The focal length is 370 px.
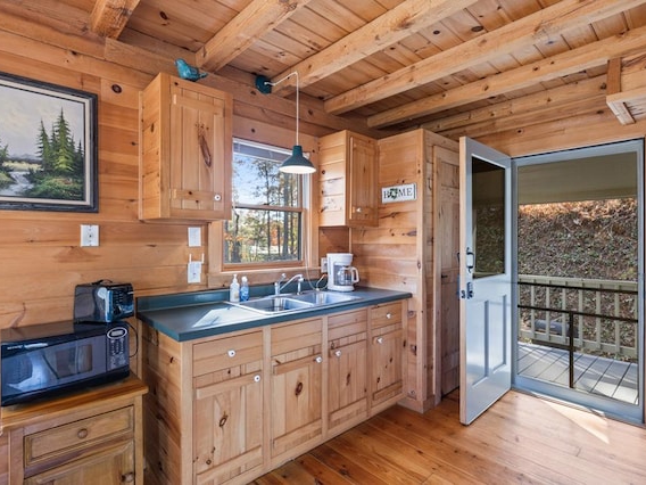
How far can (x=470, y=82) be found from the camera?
2.91 metres

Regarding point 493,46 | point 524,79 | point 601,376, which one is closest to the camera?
point 493,46

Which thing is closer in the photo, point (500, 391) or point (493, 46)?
point (493, 46)

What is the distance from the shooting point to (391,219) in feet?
10.1

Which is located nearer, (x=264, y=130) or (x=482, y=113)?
(x=264, y=130)

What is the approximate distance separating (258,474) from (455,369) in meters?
2.05

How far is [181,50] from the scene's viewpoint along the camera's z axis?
2.36m

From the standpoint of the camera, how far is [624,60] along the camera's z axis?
7.16ft

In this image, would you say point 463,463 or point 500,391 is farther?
point 500,391

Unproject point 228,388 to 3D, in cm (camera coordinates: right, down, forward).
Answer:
(-49, 75, 189)

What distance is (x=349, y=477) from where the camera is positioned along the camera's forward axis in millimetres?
2104

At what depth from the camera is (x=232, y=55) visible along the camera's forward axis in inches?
88.0

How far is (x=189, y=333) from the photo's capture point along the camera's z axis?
1.70m

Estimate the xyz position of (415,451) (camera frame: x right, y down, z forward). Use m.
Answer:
(0.59, 1.33, 2.37)

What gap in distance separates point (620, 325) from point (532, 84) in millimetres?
2019

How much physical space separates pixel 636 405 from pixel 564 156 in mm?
1983

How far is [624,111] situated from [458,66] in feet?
3.56

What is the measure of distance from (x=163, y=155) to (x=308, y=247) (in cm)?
145

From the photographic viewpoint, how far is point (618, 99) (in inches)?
86.4

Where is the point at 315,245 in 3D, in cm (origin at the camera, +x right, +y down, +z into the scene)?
(-6, 2, 312)

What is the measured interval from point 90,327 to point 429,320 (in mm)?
2336

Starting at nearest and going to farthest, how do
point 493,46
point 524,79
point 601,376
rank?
1. point 493,46
2. point 524,79
3. point 601,376

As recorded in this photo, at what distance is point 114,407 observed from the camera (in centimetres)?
164
